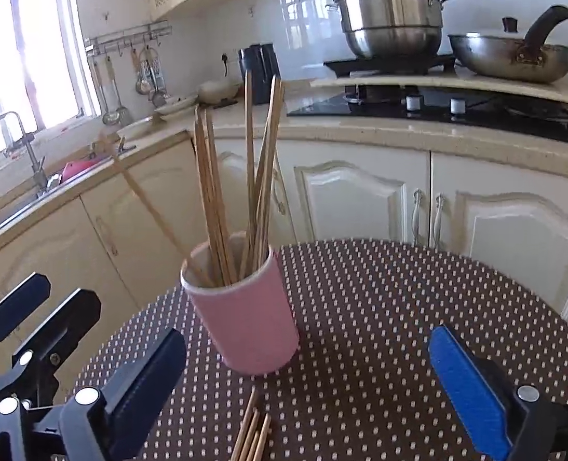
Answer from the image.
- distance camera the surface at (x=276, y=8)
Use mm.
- Roughly 1199 mm.
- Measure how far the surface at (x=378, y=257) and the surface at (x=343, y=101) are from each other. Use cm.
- Roughly 60.4 cm.
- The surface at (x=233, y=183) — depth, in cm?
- Roughly 104.3 cm.
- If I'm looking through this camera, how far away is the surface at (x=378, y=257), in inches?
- Roughly 15.5 in.
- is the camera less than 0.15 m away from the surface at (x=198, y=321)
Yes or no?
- No.
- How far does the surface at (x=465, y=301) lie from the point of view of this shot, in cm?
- Roughly 29.8 cm.
